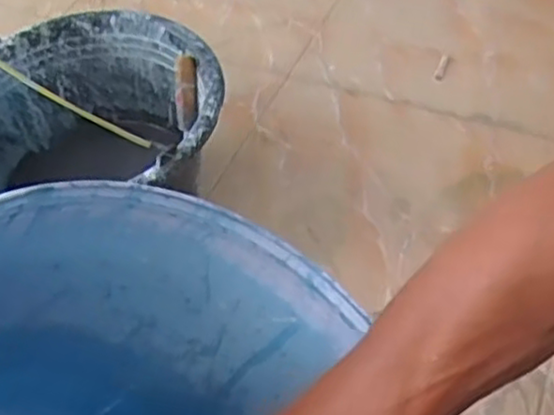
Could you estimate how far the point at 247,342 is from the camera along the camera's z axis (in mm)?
434

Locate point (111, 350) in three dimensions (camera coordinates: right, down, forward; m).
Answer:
(-0.104, 0.089, 0.454)

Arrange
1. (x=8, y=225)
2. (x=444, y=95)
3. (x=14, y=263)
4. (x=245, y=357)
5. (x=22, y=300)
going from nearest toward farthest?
(x=8, y=225)
(x=14, y=263)
(x=22, y=300)
(x=245, y=357)
(x=444, y=95)

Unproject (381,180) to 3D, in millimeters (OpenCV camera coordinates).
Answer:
(121, -33, 846)

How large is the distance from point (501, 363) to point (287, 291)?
12.7cm

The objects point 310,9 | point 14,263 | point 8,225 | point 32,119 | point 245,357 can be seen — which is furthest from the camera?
point 310,9

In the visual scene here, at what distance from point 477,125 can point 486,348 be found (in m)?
0.638

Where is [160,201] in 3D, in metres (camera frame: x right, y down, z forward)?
(-0.060, -0.003, 0.368)

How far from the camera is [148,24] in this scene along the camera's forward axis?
78.2 centimetres

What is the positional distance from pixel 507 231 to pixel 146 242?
0.604 feet

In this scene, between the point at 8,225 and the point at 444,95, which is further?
the point at 444,95

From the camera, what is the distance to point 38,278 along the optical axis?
380 millimetres

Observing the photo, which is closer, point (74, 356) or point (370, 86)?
point (74, 356)

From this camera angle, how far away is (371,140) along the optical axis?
90.1 cm

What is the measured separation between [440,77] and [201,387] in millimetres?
641

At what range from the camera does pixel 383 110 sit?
0.929 meters

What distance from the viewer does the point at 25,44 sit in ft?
2.617

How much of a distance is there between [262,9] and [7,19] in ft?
1.379

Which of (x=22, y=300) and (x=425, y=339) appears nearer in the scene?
(x=425, y=339)

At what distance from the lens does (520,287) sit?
1.053 ft

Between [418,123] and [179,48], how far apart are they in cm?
32.0

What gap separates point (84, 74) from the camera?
0.839 metres

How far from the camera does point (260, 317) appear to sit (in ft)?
1.391
